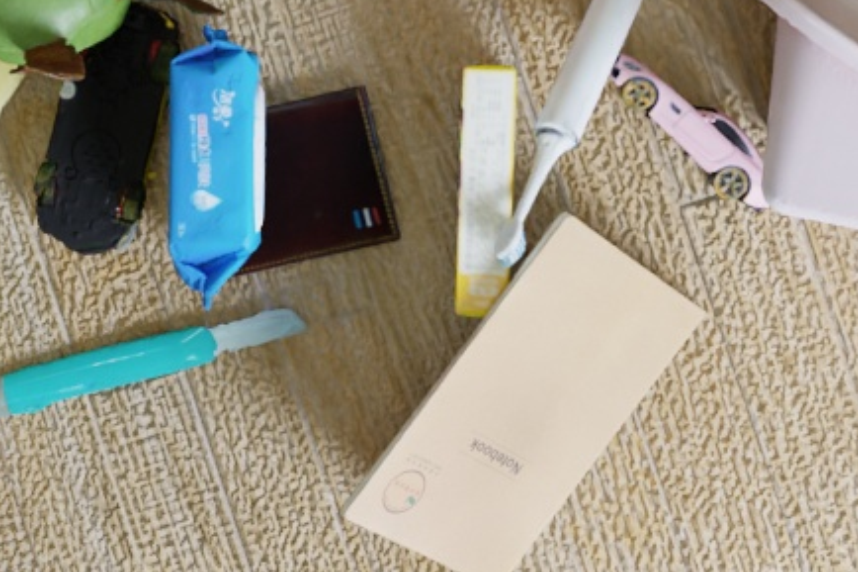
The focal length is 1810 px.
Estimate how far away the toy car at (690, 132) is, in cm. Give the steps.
Edge pixels: (618, 56), (767, 203)
Real size ≈ 11.9 cm
Size in pixels = √((767 - 618)² + (203 - 56)²) = 209 px
Distance = focal length × real size / size in pixels = 1810 × 11.9 / 209 = 103.1 cm
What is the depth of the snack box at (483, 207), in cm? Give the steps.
Edge pixels: (491, 64), (483, 316)
Real size ≈ 14.4 cm
Size in pixels = √((491 - 483)² + (316 - 64)²) = 252 px
Distance = focal length × real size / size in pixels = 1810 × 14.4 / 252 = 103.4 cm
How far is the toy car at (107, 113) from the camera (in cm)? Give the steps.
Edge pixels: (139, 2), (76, 253)
Real size ≈ 15.5 cm
Size in pixels = √((139 - 76)² + (253 - 2)²) = 259 px
Distance = focal length × real size / size in pixels = 1810 × 15.5 / 259 = 108.3 cm
